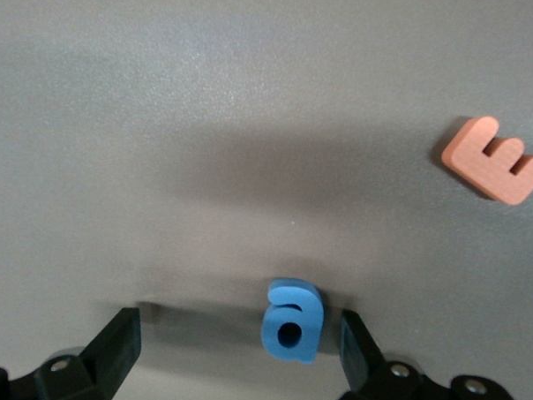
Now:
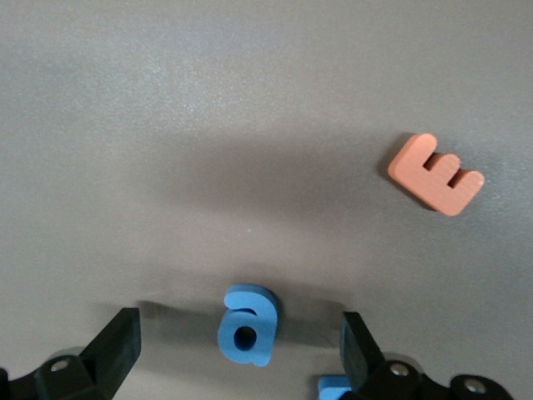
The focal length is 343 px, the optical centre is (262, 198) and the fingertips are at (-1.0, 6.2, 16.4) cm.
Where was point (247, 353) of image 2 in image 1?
[292, 350]
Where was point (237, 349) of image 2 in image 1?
[281, 346]
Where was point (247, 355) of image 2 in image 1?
[292, 352]
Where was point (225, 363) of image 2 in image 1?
[262, 361]
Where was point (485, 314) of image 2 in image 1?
out of view
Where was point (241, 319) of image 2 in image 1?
[285, 315]
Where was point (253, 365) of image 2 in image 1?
[298, 362]
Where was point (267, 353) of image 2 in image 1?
[313, 350]
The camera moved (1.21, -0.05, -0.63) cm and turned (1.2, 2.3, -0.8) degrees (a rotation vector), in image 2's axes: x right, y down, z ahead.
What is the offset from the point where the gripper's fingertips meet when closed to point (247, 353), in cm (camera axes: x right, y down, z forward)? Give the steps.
In image 1: (292, 350)
Lens distortion: small
Corrected for the turn = (292, 350) rotated by (-1.2, -2.3, 0.8) degrees = (276, 359)
Parallax in x = 276 - 247 = 29 px
Pixels from centre = 276 - 262 = 14 px
Depth = (focal length * move right - pixels from centre * move ahead) / parallax = (343 * 1.21 - 14 * (-0.63)) / 29 = (415.03 - (-8.82)) / 29 = 423.85 / 29 = 14.6 cm
Right of the camera = (x - centre x) * depth / focal length = (247 - 262) * 14.6 / 343 = -0.6 cm
Down from the camera = (y - centre y) * depth / focal length = (353 - 198) * 14.6 / 343 = 6.6 cm
From the fingertips = (right, down, depth) - fingertips = (-0.6, 6.6, 14.6) - (-1.0, 6.2, 16.4) = (0.4, 0.4, -1.8) cm
Is that point where the fingertips would close? yes
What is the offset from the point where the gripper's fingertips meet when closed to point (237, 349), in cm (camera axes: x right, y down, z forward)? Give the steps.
In image 1: (281, 346)
Lens distortion: small
Corrected for the turn = (281, 346) rotated by (-1.2, -2.3, 0.8) degrees = (265, 355)
Parallax in x = 265 - 237 = 28 px
Pixels from centre = 265 - 262 = 3 px
Depth = (focal length * move right - pixels from centre * move ahead) / parallax = (343 * 1.21 - 3 * (-0.63)) / 28 = (415.03 - (-1.89)) / 28 = 416.92 / 28 = 14.9 cm
Right of the camera = (x - centre x) * depth / focal length = (237 - 262) * 14.9 / 343 = -1.1 cm
Down from the camera = (y - centre y) * depth / focal length = (349 - 198) * 14.9 / 343 = 6.6 cm
From the fingertips = (right, down, depth) - fingertips = (-1.1, 6.6, 14.9) - (-1.0, 6.2, 16.4) = (-0.1, 0.4, -1.5) cm
Is that point where the fingertips would close? yes
